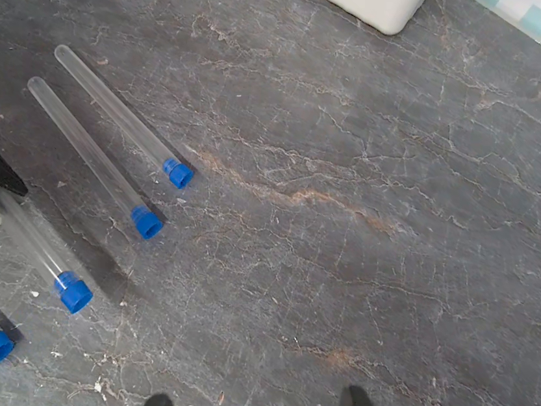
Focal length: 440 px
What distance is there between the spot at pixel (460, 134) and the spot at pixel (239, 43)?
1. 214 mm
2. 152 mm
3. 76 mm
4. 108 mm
1
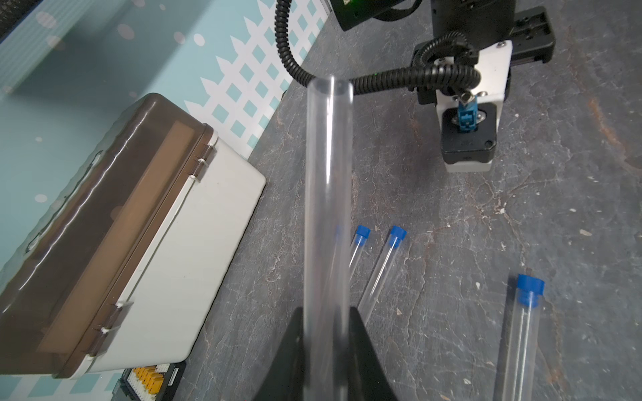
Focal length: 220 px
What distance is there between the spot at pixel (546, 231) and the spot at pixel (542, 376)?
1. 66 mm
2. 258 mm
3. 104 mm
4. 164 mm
3
